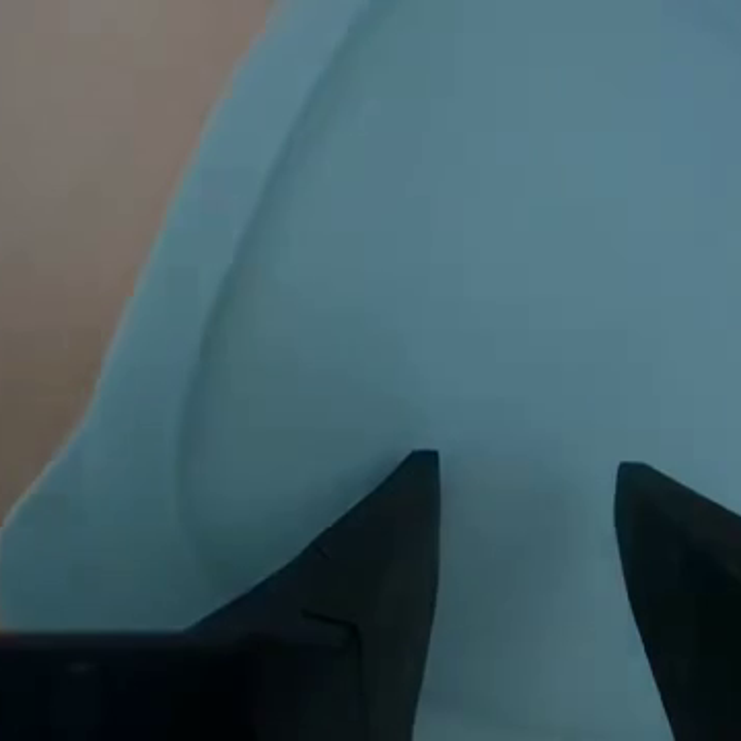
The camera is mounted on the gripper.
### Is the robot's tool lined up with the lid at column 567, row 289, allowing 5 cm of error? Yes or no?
yes

